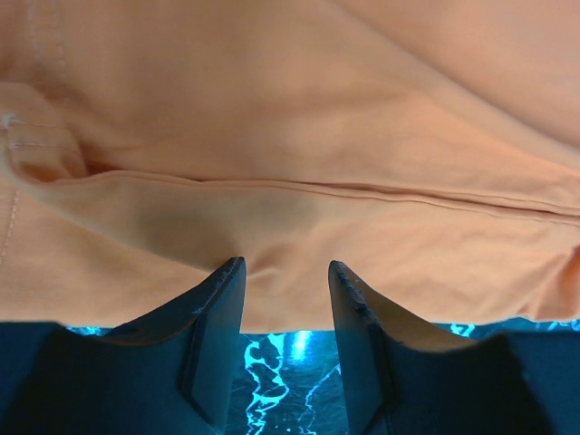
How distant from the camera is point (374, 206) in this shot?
0.164 metres

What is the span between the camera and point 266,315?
0.588ft

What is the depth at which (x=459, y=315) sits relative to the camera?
0.246m

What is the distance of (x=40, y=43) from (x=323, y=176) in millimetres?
104

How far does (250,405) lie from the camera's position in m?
0.240

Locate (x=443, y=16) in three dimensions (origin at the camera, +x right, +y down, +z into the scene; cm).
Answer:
(5.7, -7.7, 13.1)

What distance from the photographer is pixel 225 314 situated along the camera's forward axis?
10.6 cm

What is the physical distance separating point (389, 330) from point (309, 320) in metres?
0.121

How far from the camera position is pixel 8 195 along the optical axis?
0.373ft

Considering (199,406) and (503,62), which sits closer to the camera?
(199,406)

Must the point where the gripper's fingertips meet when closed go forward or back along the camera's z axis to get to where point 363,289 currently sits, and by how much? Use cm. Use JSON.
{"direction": "back", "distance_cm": 4.4}

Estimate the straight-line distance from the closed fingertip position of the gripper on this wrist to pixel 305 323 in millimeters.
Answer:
56

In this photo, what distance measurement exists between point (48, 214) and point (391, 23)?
0.452 feet

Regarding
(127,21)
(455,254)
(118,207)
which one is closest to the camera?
(127,21)

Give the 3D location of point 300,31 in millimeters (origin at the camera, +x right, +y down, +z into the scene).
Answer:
(3, -63, 116)

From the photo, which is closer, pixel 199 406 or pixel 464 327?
pixel 199 406

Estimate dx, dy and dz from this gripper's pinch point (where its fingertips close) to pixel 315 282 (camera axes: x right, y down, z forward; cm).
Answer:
(1.5, 1.2, 3.3)

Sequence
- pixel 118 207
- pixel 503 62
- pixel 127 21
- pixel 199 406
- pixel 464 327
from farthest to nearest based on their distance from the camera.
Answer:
pixel 464 327 → pixel 503 62 → pixel 118 207 → pixel 127 21 → pixel 199 406

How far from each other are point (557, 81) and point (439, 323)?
6.27 inches

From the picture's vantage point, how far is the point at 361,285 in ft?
0.360

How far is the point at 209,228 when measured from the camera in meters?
0.143

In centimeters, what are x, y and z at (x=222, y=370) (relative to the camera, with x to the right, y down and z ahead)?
(-2.1, 4.5, 10.5)

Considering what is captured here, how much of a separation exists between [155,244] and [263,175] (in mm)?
50

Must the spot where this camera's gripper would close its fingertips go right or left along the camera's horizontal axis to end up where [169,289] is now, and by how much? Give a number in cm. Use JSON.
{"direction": "left", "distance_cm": 5.0}

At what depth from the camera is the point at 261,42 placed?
4.50 inches

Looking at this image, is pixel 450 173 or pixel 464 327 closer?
pixel 450 173

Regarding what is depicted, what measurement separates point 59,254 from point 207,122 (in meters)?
0.071
